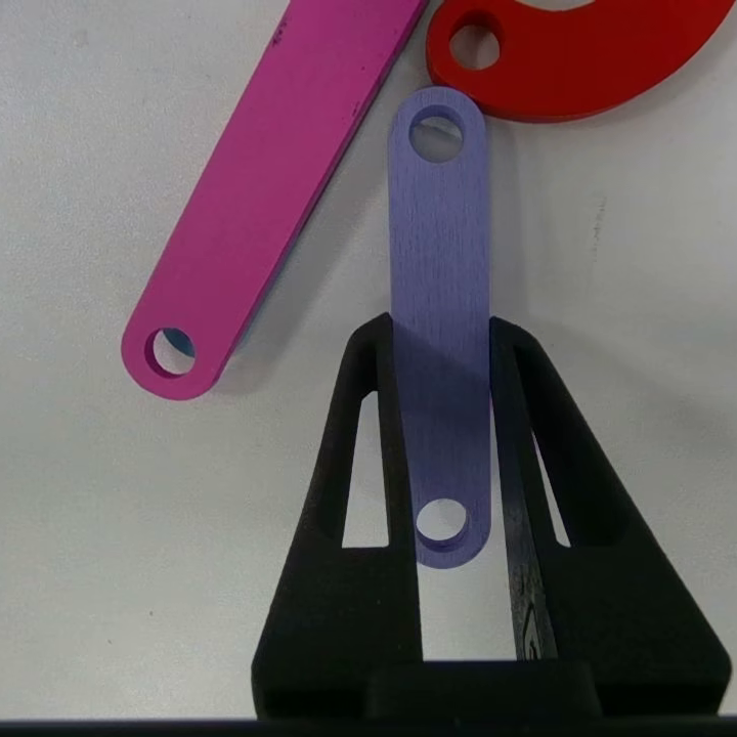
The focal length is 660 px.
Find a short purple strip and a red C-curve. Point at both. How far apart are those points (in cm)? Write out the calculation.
Short purple strip: at (438, 235), depth ~ 11.3 cm
Red C-curve: at (582, 51), depth ~ 11.8 cm
Difference in the image plane ~ 4.3 cm
Depth difference = 11.8 - 11.3 = 0.5 cm
Total distance = sqrt(difference in the image plane**2 + depth difference**2) = sqrt(4.3**2 + 0.5**2) = 4.3 cm
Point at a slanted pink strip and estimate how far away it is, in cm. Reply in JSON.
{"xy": [265, 193], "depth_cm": 12.2}
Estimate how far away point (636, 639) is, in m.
0.068
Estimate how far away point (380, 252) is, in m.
0.132
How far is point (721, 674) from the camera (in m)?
0.065
